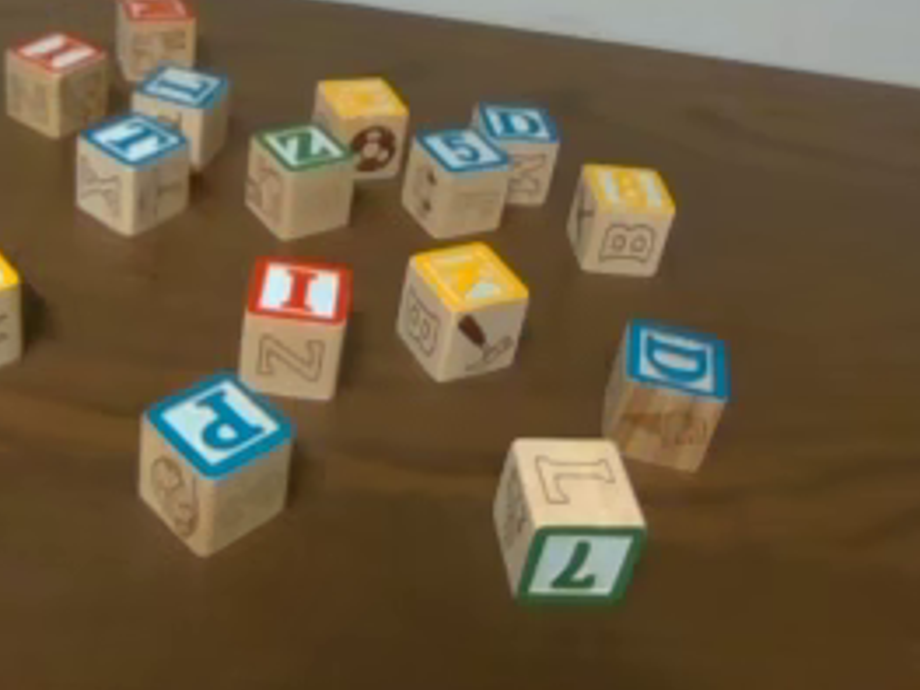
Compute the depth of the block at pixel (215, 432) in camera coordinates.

approx. 293 mm

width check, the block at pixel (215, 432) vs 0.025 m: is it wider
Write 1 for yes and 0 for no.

1

